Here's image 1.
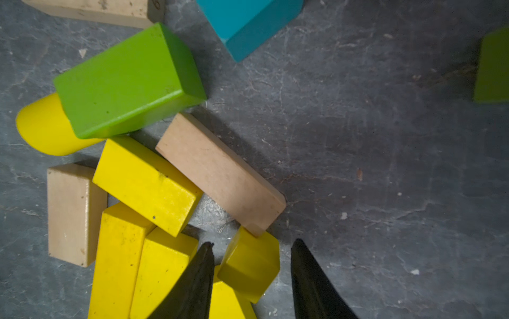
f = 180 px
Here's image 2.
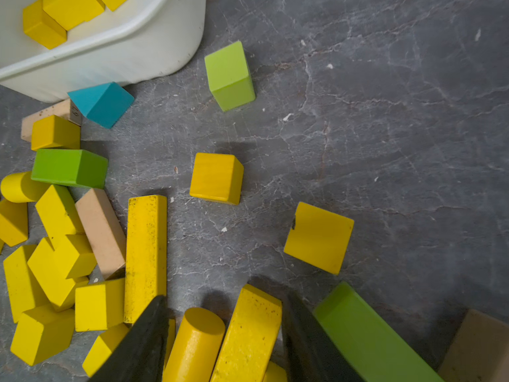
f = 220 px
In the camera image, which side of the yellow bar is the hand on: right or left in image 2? right
